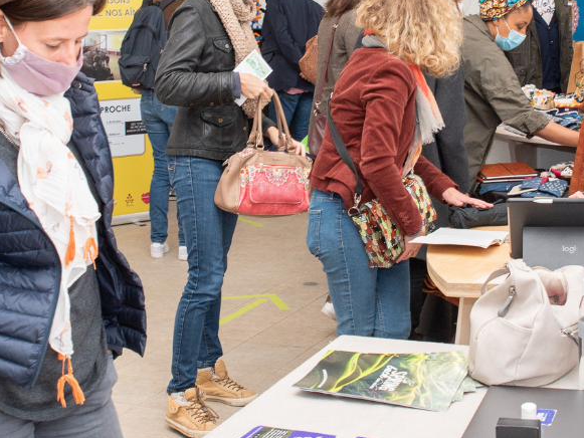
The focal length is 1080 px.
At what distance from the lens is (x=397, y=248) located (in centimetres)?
332

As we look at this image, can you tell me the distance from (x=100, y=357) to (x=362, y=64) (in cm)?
157

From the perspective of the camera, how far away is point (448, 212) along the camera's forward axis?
4.31 meters

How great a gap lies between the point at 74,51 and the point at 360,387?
2.92ft

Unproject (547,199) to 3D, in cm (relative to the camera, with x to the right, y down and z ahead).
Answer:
(69, -5, 301)

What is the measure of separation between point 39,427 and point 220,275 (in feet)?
5.89

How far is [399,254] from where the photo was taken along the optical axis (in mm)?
3338

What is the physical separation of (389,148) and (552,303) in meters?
0.93

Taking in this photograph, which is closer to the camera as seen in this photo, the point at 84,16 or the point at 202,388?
the point at 84,16

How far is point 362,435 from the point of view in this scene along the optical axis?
2.01 meters

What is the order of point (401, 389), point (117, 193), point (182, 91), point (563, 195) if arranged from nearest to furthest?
point (401, 389), point (182, 91), point (563, 195), point (117, 193)

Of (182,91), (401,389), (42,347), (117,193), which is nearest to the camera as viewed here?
(42,347)

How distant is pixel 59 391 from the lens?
1.87 m

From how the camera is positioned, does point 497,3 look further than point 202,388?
Yes

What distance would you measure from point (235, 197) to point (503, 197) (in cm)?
145

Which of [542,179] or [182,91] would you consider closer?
[182,91]

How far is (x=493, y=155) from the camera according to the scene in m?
5.68

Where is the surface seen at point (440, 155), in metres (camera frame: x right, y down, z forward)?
(0.55, -0.24, 4.12)

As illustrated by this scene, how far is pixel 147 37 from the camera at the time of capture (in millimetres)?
6689

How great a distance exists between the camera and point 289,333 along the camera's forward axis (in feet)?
17.2

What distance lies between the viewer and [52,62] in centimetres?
188

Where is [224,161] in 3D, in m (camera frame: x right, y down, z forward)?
(-0.23, -0.20, 3.74)

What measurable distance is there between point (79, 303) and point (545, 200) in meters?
1.49
